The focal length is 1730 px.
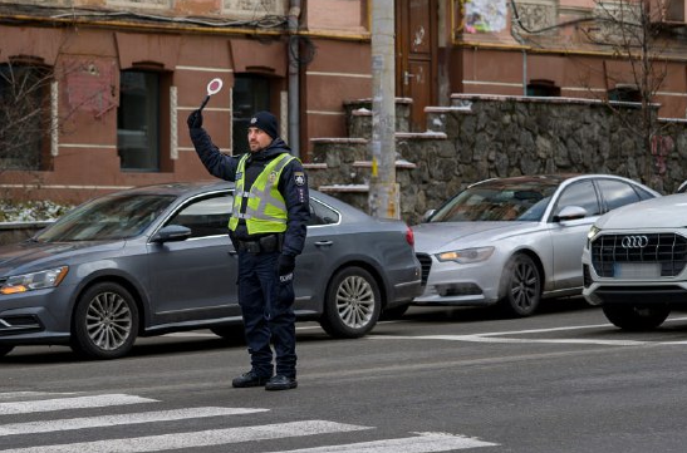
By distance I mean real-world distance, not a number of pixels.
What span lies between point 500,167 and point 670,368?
16279mm

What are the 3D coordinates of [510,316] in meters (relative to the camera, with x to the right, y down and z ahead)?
(1.80, 0.98, 18.69)

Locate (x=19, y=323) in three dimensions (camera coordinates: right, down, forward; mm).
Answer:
(-2720, 812, 14472)

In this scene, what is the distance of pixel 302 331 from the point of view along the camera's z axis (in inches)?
700

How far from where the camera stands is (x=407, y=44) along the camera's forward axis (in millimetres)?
30760

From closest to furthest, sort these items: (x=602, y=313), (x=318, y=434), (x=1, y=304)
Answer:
(x=318, y=434), (x=1, y=304), (x=602, y=313)

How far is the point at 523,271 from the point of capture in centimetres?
1871

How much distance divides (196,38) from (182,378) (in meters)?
15.5

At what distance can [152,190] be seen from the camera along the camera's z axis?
16154mm

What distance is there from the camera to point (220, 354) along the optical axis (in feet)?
49.8

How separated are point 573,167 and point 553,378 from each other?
18.1 meters

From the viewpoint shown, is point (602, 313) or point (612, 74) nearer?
point (602, 313)

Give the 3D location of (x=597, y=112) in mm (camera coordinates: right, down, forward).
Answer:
(4424, -1993, 30243)

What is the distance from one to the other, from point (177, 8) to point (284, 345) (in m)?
16.3

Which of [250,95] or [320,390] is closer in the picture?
[320,390]

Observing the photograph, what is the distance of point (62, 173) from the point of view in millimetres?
26128

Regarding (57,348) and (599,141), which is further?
(599,141)

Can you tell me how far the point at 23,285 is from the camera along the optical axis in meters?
14.5

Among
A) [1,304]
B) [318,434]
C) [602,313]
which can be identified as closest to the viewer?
[318,434]

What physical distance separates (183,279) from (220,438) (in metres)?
5.92

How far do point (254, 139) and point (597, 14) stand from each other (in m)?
21.9

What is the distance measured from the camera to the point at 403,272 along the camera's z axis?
16.9m

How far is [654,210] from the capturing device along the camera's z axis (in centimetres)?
1549
